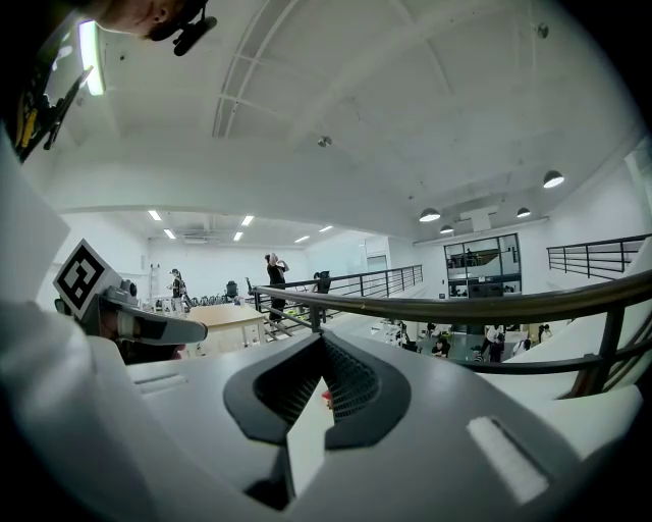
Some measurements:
**Question:** Distance between point (391, 120) and point (349, 211) please
[m] Format: JSON
**Answer:** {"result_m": 2.10}

**Question:** Of the two, point (349, 211) and point (391, 120), which one is farther back? Format: JSON
**Answer:** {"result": "point (349, 211)"}

**Question:** Compute the norm of the vector from point (421, 285) to point (409, 243). [m] Format: JSON
**Answer:** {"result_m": 2.02}

